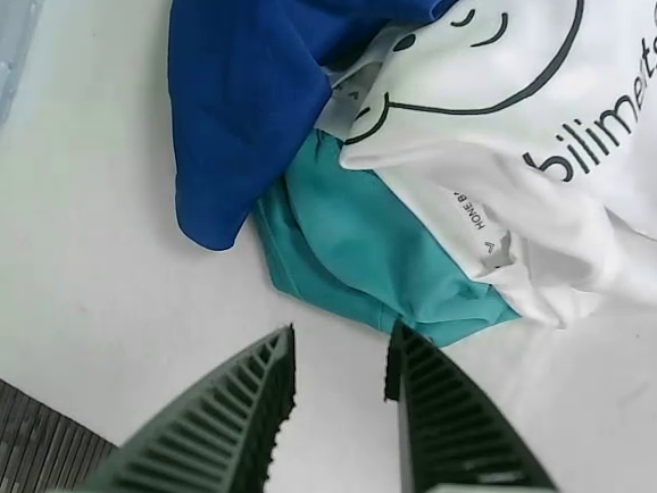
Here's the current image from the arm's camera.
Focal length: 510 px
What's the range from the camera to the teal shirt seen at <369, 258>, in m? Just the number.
0.252
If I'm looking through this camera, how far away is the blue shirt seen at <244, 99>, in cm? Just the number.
23.7
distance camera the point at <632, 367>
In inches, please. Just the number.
10.0
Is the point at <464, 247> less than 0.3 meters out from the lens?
Yes.
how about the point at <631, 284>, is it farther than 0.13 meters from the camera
Yes.
